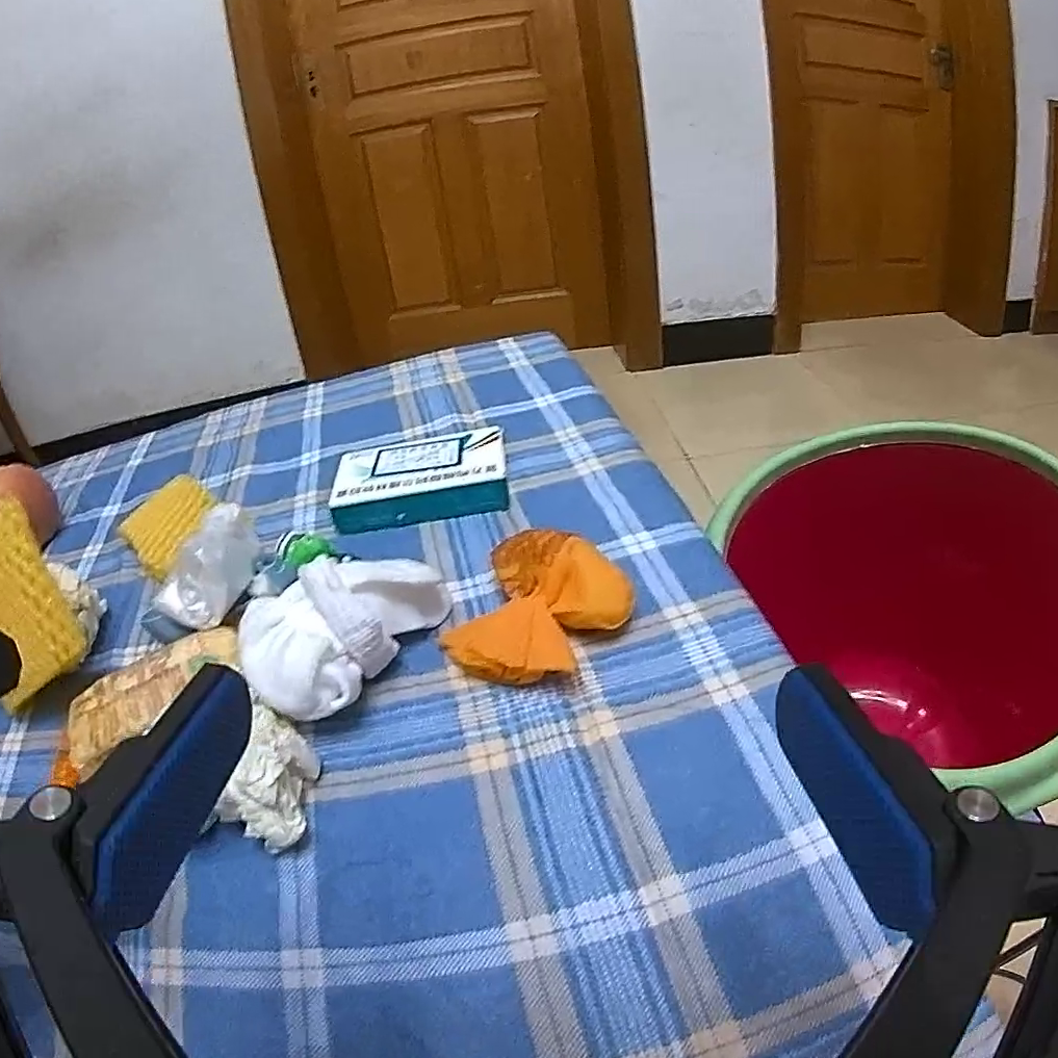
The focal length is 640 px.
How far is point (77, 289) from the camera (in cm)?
139.1
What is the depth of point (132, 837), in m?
0.067
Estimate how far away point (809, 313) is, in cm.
188.2
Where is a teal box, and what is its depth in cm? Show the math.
Pixel: (419, 476)
Edges: (329, 496), (506, 466)
Apparent size = √((506 − 329)² + (496 − 466)²) = 180 px
Actual size ≈ 9.6 cm
Distance from the camera = focal length × actual size ÷ apparent size = 640 × 9.6 ÷ 180 = 34.1 cm
